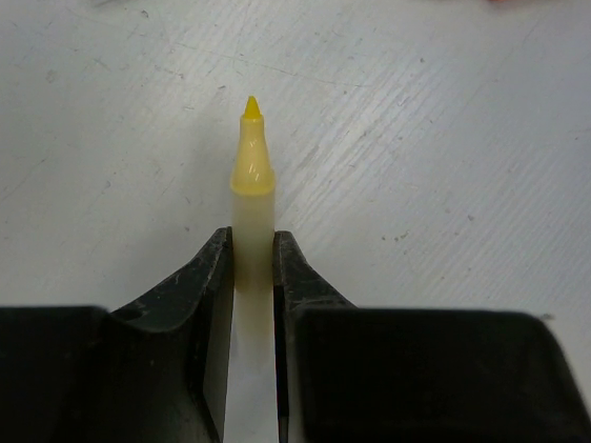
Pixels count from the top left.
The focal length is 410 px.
Query: Estimate the straight-line distance from the gripper tips to the yellow marker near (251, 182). (in cm) Round it. Reply in plain English.
Result: The distance from the fingertips to the yellow marker is 3 centimetres.
